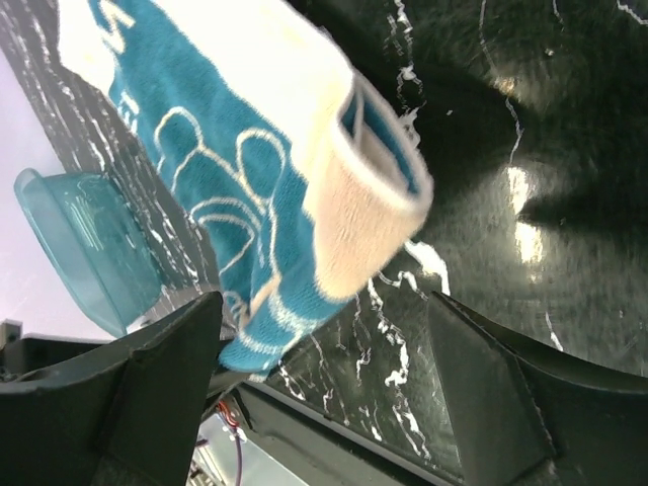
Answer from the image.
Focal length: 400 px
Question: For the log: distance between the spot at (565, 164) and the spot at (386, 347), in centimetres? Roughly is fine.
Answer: 16 centimetres

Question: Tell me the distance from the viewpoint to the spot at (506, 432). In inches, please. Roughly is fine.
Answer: 3 inches

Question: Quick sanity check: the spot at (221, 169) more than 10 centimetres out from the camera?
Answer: Yes

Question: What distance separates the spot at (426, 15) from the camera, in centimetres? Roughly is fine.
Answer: 15 centimetres

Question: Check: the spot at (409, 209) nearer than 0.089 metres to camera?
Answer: No

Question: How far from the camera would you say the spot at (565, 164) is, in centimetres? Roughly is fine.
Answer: 14 centimetres

